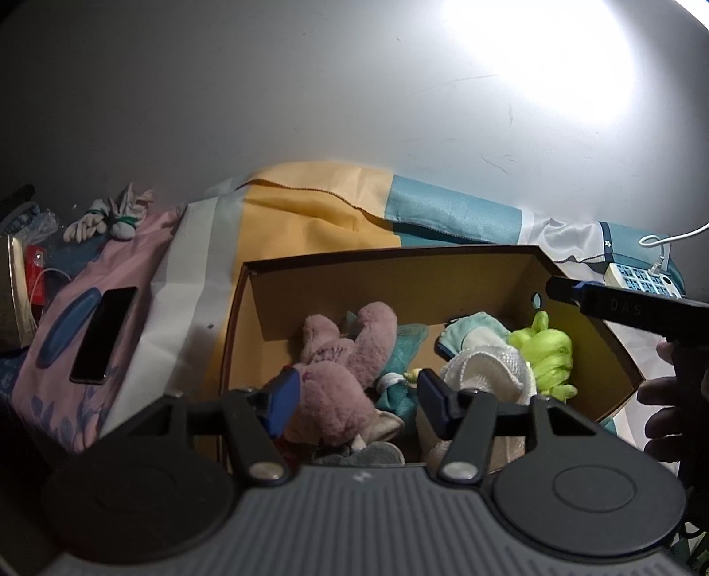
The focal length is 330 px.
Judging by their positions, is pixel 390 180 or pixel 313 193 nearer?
pixel 313 193

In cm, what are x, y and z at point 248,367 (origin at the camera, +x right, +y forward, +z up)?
(-10.1, 26.7, -6.3)

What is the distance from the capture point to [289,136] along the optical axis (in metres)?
0.488

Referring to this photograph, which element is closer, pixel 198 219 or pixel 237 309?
pixel 237 309

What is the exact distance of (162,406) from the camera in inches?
3.24

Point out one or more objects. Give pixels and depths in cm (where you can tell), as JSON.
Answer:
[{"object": "pale teal cloth", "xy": [472, 323], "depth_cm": 35.9}, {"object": "dark phone", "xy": [104, 335], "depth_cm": 34.9}, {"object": "lime-green mesh puff", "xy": [545, 355]}, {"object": "pink plush toy", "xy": [345, 355], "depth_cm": 27.0}, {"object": "open cardboard box", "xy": [399, 275], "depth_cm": 33.3}]

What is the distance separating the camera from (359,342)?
11.06 inches

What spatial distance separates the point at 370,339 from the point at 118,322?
0.357 m

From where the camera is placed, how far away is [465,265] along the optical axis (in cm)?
34.1

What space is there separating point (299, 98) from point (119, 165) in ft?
1.351

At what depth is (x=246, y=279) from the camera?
288 mm

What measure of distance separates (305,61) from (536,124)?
0.386 meters

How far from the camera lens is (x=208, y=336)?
1.119 ft

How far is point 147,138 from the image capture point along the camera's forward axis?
1.556 feet

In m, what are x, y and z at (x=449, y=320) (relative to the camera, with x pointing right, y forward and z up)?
(0.101, 0.390, -0.031)

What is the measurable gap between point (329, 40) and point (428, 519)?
54.5cm

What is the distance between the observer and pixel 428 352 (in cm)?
35.7

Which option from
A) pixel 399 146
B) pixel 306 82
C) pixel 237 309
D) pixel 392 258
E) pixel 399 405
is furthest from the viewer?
pixel 399 146
